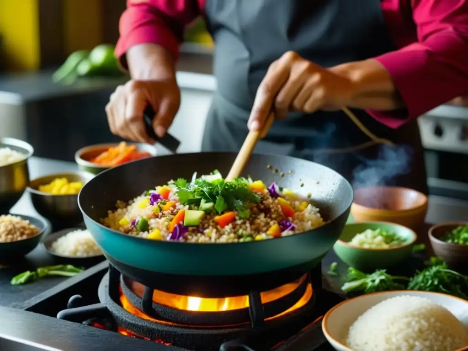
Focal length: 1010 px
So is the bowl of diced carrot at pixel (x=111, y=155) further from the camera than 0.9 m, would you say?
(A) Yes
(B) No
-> (A)
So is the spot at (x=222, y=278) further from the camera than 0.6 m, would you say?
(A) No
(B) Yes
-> (B)
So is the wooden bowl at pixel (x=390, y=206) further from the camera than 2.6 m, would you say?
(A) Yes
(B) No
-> (B)
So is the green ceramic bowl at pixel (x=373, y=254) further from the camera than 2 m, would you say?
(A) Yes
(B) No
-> (B)
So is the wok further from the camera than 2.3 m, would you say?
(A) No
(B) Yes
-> (A)
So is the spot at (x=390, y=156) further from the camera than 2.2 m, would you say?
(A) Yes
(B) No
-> (B)
